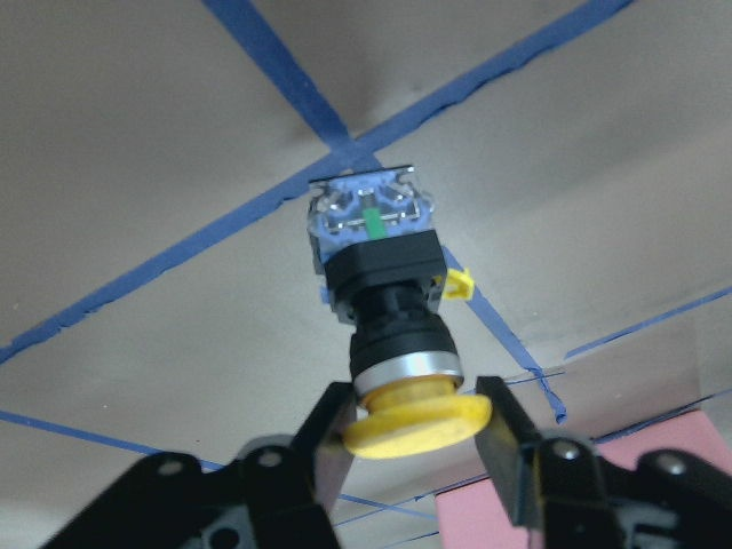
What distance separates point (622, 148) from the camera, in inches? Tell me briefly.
Point (622, 148) lies at roughly 8.3 inches from the camera.
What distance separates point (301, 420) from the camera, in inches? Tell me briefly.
Point (301, 420) lies at roughly 14.3 inches from the camera.
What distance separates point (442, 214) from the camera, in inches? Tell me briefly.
Point (442, 214) lies at roughly 8.7 inches from the camera.
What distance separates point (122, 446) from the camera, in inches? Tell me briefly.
Point (122, 446) lies at roughly 13.5 inches from the camera.
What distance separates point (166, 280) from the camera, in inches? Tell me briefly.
Point (166, 280) lies at roughly 8.7 inches from the camera.
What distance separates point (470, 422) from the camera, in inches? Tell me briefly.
Point (470, 422) lies at roughly 5.2 inches from the camera.
